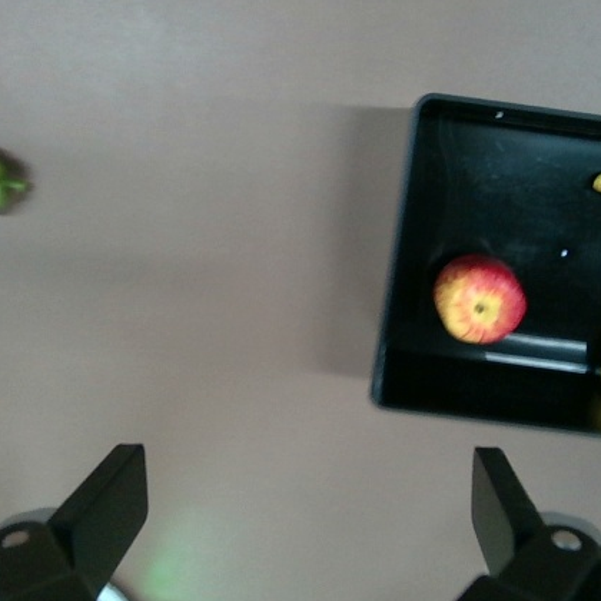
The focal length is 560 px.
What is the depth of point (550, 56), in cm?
45.3
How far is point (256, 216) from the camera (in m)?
0.503
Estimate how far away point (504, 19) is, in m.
0.447
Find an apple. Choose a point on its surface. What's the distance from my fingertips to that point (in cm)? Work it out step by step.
Where the fingertips would meet: at (308, 476), depth ≈ 16.4 cm
Apple: at (480, 302), depth ≈ 44.5 cm
Ahead = object depth − fingertip depth = 44.5 − 16.4 = 28.1 cm
Right of the fingertips ≈ 12.0 cm
Down from the fingertips ≈ -3.3 cm
Distance = √(ahead² + right² + down²) = √(28.1² + 12.0² + (-3.3)²) = 30.7 cm
